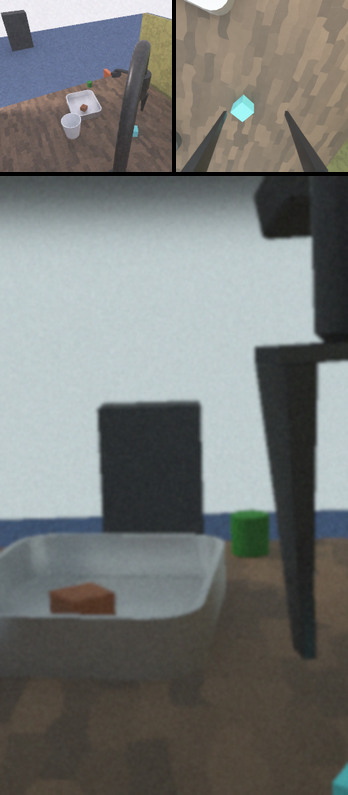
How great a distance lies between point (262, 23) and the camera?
19.8 centimetres

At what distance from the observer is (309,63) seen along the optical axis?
0.23 meters

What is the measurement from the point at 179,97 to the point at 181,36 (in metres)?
0.13

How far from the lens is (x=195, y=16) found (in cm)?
18.6

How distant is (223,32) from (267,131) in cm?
25.3

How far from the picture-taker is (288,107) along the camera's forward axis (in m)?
0.27

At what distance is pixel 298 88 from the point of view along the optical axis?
0.25 meters

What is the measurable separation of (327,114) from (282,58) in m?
0.19

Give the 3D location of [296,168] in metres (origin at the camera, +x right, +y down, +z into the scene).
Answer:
(0.115, 0.273, 0.361)

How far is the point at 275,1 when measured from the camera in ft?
0.61

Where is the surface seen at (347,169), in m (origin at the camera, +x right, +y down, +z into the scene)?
(0.282, 0.277, 0.365)

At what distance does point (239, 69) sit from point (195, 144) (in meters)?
0.25

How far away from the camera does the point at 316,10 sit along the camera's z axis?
7.75 inches

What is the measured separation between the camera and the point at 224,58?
215 mm

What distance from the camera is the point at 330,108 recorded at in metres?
0.28

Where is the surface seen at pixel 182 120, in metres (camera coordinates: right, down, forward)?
(-0.194, 0.084, 0.262)
